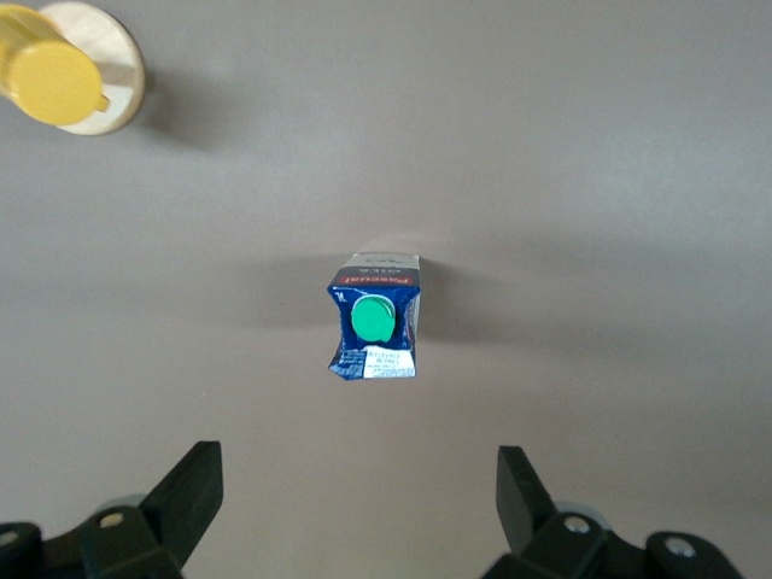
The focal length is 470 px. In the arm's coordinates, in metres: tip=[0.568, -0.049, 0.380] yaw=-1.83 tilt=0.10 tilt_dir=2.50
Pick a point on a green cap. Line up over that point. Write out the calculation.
Green cap: pixel (374, 314)
Where the gripper would land: (384, 335)
Offset right in the image ≈ -0.007 m
Offset up in the image ≈ 0.016 m
Image right, in the arm's axes = (cos(yaw), sin(yaw)) = (cos(-1.83), sin(-1.83)) = (-0.256, -0.967)
Image up, in the arm's axes = (-sin(yaw), cos(yaw)) = (0.967, -0.256)
Move = offset right · image right + offset up · image up = -0.007 · (-0.256, -0.967) + 0.016 · (0.967, -0.256) = (0.017, 0.003) m
New position = tip + move = (0.568, -0.049) + (0.017, 0.003) = (0.585, -0.046) m
Length of the move = √(0.017² + 0.003²) = 0.017 m
Lined up to begin with (within 0.02 m)? 0.017 < 0.02, so yes
